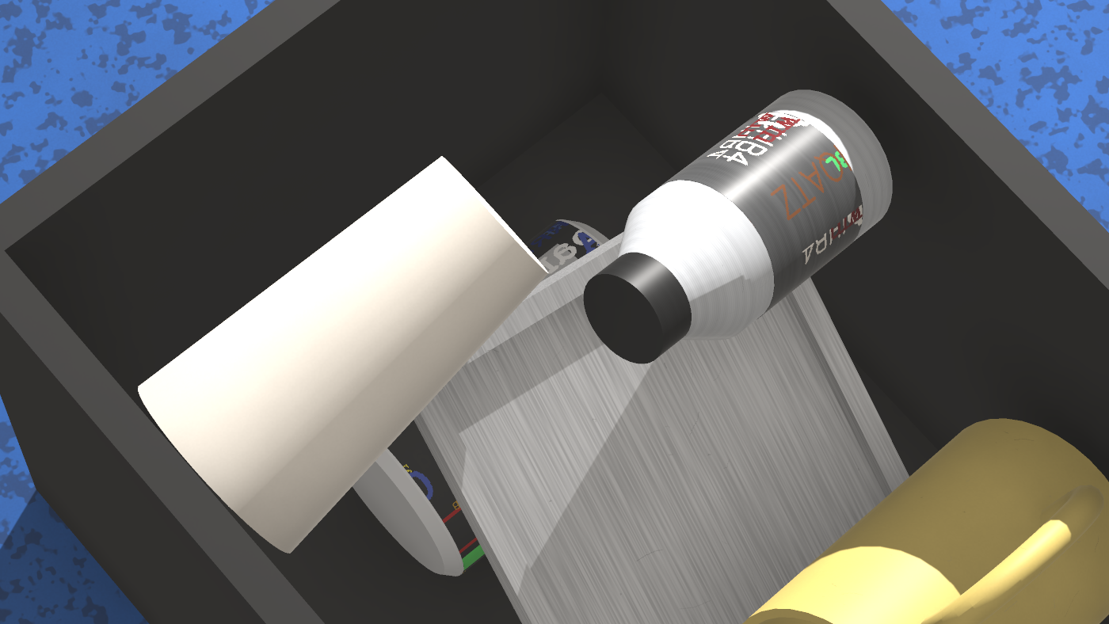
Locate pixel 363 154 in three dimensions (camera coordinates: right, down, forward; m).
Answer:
(-0.062, -0.052, 1.155)

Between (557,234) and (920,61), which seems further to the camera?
(557,234)

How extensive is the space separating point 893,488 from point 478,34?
199 mm

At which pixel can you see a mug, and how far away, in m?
(969, 542), 1.059 m

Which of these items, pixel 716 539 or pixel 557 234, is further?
pixel 557 234

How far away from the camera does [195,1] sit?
1287 millimetres

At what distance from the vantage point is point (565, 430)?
107.7 centimetres

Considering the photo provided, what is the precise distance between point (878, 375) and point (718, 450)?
5.70 inches

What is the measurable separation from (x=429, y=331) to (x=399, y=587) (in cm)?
22.1

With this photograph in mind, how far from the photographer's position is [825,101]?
1058mm

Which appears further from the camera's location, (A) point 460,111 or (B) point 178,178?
(A) point 460,111

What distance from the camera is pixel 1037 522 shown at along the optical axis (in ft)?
3.518

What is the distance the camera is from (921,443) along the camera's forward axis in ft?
4.023

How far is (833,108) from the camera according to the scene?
1.056 metres

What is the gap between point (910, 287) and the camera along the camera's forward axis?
114.5 cm

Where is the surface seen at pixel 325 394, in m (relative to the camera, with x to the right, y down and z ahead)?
(-0.065, 0.023, 0.998)

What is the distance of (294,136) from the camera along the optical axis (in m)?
1.101

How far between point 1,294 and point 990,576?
0.971 ft
